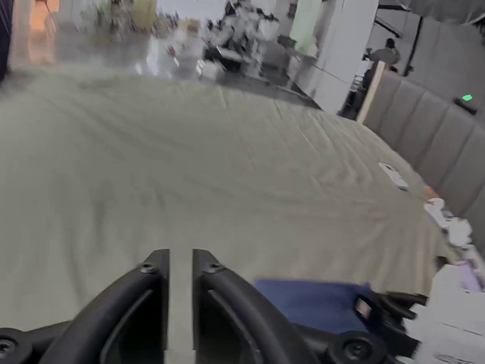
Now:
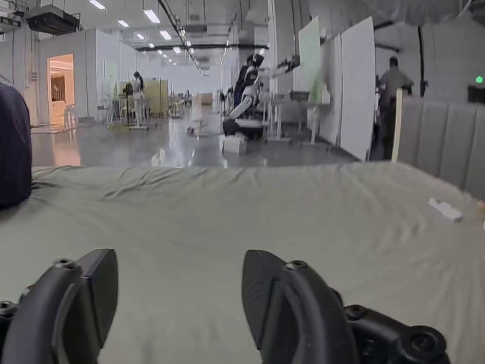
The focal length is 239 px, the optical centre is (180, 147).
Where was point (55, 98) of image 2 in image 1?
[38, 1]
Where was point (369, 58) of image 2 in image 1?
[365, 27]
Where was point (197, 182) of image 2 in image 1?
[168, 89]
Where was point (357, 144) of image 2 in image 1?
[329, 102]
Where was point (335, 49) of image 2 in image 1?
[335, 9]
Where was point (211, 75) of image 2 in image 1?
[204, 2]
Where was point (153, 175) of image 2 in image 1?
[129, 78]
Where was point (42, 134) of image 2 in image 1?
[20, 35]
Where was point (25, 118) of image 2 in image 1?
[10, 11]
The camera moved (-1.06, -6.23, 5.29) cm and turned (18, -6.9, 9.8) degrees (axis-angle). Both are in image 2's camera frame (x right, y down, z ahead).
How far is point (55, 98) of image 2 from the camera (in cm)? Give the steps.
Match in image 1: (38, 1)
Lens distortion: too large to triangulate
Depth by eye ≈ 670.8 cm
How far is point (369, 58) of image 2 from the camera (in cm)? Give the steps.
Match in image 1: (365, 27)
Lens distortion: too large to triangulate
Depth by eye ≈ 210.6 cm
